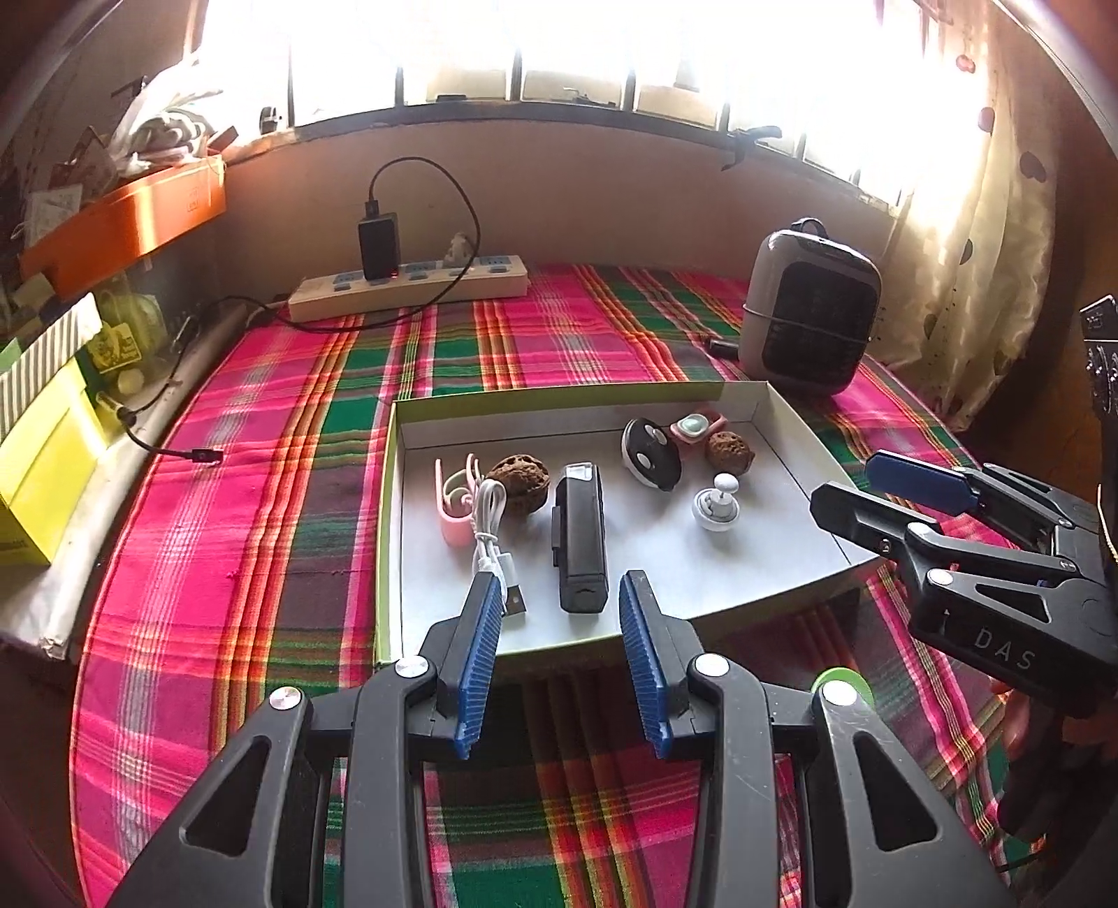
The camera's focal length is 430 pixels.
Operator: Assuming grippers parked at each side edge of the image and the closer one picks things up, will the left gripper pick up the plaid cloth at 280,559?
Robot: yes
Operator: If the wrist turned the camera toward the plaid cloth at 280,559, would it be turning left or right?
Robot: left
Operator: Which half of the photo would a careless crop have to discard to lose the part of the shallow box at 804,434, left or right?
Robot: right
Operator: Pushed sideways the long way to the frame's border, which border does the shallow box at 804,434 hit, left or right?
Robot: left
